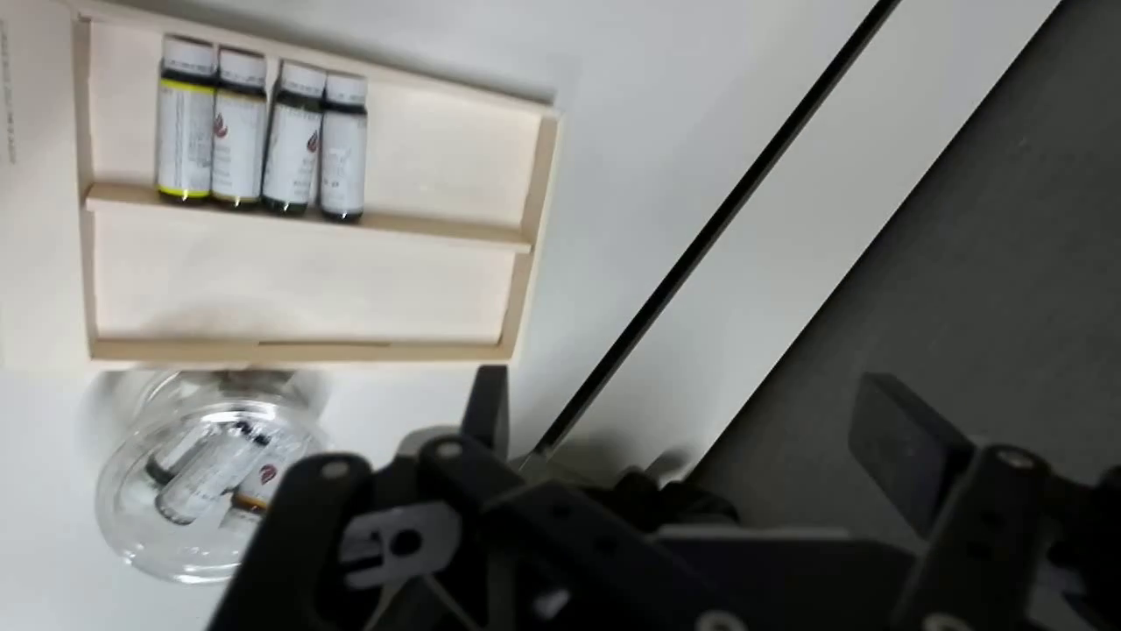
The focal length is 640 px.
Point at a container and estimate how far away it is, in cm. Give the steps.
Position in the image: (132, 528)
Opposite edges: (211, 370), (211, 583)
Span in the image = 583 − 370 = 213 px
Physical span ≈ 12.5 cm
Distance from the camera = focal length × physical span / span in the image = 640 × 12.5 / 213 = 37.6 cm
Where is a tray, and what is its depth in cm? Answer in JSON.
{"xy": [302, 285], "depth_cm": 39.2}
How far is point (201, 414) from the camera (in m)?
0.354
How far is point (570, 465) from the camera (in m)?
0.545
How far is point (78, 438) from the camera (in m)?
0.370
